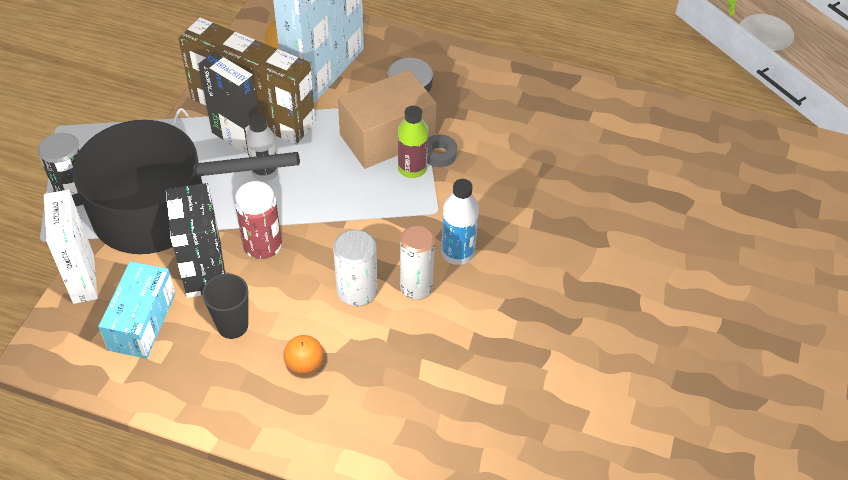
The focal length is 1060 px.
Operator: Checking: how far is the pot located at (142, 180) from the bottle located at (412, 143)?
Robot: approximately 1.6 ft
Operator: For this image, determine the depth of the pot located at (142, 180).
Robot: approximately 6.1 ft
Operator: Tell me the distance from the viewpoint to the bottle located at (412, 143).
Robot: approximately 5.9 ft
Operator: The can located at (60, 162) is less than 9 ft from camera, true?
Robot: yes
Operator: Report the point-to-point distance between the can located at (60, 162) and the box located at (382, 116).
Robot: approximately 1.8 ft
